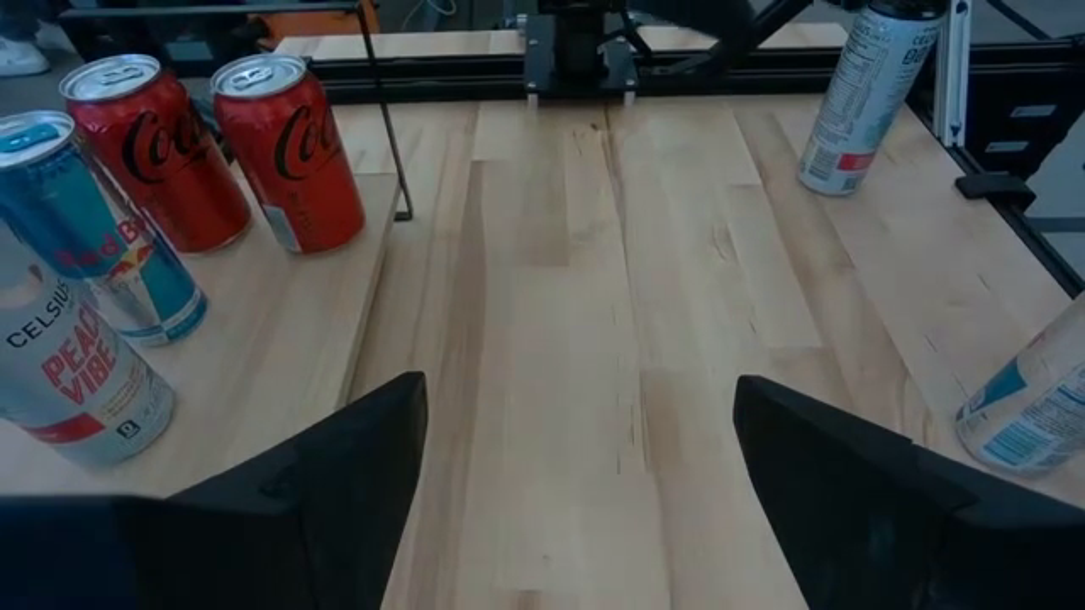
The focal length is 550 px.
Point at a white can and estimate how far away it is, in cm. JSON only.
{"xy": [894, 34], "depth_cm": 39.3}
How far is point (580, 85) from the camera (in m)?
0.602
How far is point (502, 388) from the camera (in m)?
0.373
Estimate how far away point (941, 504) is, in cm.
6.2
